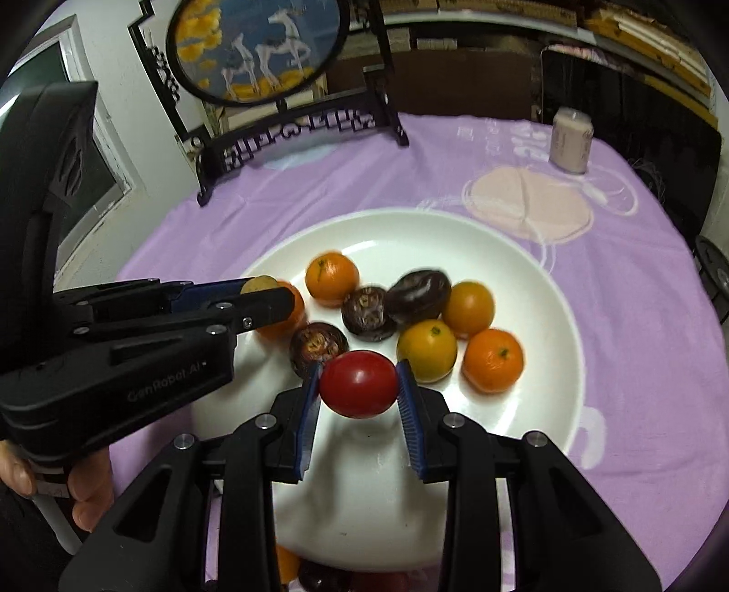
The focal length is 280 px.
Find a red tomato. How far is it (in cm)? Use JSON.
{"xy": [358, 383], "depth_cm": 10.1}
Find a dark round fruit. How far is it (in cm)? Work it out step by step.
Pixel: (365, 317)
Opposite edges: (358, 288), (376, 341)
Apparent size = sqrt((376 - 358)^2 + (341 - 288)^2) = 56 px
Actual size ≈ 3.8 cm
Distance from the camera = focal length * actual size / apparent size = 280 * 3.8 / 56 = 19.0 cm
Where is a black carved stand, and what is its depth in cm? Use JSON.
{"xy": [365, 107], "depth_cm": 41.5}
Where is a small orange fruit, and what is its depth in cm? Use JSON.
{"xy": [495, 356], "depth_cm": 13.8}
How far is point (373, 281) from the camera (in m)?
0.224
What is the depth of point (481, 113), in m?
0.818
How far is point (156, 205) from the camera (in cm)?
103.0
